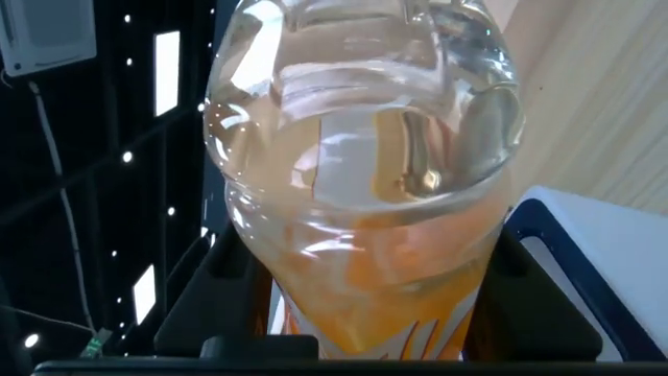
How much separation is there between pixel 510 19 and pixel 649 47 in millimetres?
220

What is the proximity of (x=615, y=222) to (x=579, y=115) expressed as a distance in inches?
6.72

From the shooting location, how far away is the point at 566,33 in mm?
325

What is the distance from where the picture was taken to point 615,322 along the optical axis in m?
0.109

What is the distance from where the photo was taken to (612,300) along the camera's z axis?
0.112 meters

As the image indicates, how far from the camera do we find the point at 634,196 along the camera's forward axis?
20.1 cm

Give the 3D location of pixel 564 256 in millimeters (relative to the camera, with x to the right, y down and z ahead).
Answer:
(94, 29, 138)

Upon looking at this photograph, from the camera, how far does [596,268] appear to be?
0.121 metres

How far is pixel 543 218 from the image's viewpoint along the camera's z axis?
15.6 cm

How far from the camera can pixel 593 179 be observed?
238 mm

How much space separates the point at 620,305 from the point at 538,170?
0.227 metres

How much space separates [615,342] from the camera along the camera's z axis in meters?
0.107

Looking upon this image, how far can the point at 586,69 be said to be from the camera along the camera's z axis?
10.98 inches

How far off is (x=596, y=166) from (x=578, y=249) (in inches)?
5.66

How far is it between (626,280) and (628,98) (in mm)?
171

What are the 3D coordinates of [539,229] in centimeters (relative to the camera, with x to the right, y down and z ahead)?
(9.5, 2.0, 15.8)

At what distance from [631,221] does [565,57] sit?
24.0cm

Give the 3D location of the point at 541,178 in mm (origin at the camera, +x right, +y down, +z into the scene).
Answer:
(183, -7, 300)
